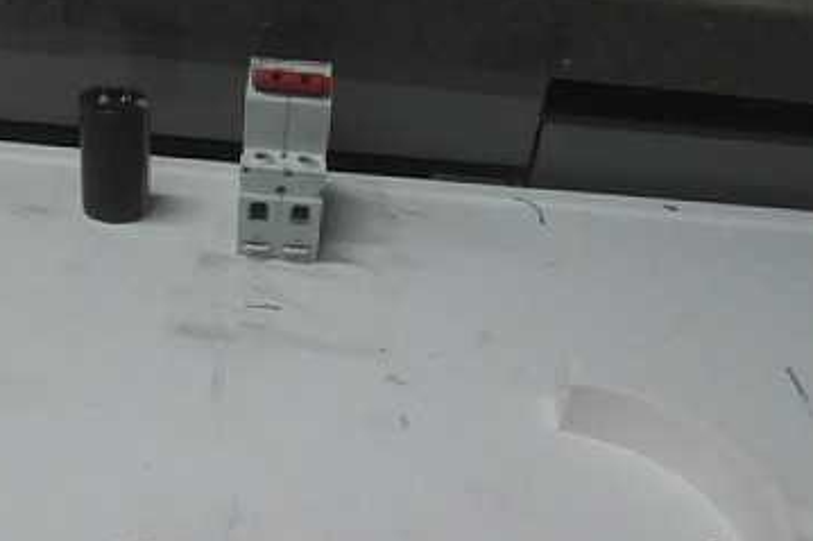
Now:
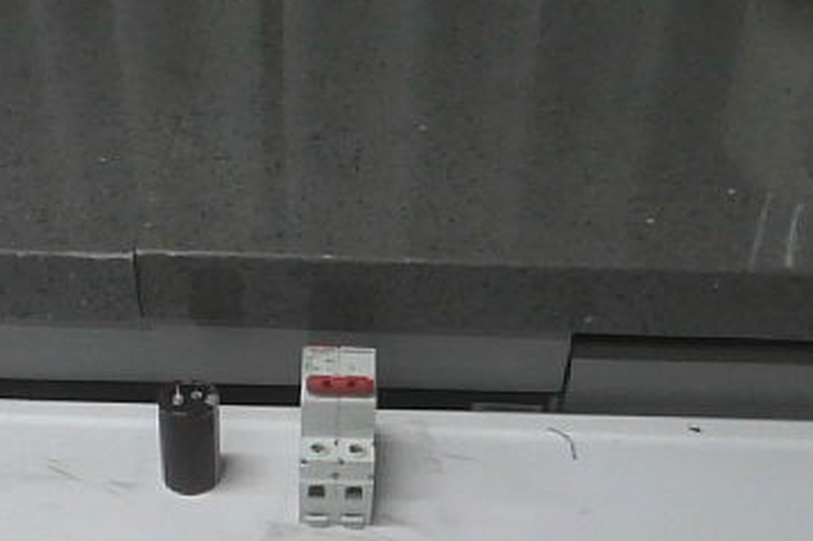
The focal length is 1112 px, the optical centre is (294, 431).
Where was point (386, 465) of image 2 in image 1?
[333, 213]
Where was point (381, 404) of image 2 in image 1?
[331, 168]
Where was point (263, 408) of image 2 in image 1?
[199, 161]
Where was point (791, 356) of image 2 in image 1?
[776, 130]
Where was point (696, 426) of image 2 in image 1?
[673, 206]
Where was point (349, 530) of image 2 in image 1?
[292, 264]
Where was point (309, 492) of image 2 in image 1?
[249, 212]
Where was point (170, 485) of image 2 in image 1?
[90, 211]
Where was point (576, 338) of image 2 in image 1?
[551, 89]
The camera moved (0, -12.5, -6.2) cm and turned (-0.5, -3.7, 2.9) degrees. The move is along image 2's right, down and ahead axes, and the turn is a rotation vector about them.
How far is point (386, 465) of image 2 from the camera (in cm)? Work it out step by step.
In image 1: (333, 213)
Lens distortion: small
Without the rotation = (333, 213) rotated by (0.5, 3.7, -2.9) degrees = (394, 198)
Disparity in y = 198 - 465 = -267 px
Pixels from centre = 198 - 431 = -233 px
Depth = (focal length * move down - pixels from centre * move ahead) / disparity = (1112 * (-12.5) - (-233) * (-6.2)) / (-267) = (-13900 - 1444.6) / (-267) = -15344.6 / (-267) = 57.5 cm
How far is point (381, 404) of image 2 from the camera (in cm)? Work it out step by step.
In image 1: (331, 168)
Lens distortion: small
Without the rotation = (331, 168) rotated by (0.5, 3.7, -2.9) degrees = (390, 153)
Disparity in y = 153 - 404 = -251 px
Pixels from centre = 153 - 431 = -278 px
Depth = (focal length * move down - pixels from centre * move ahead) / disparity = (1112 * (-12.5) - (-278) * (-6.2)) / (-251) = (-13900 - 1723.6) / (-251) = -15623.6 / (-251) = 62.2 cm
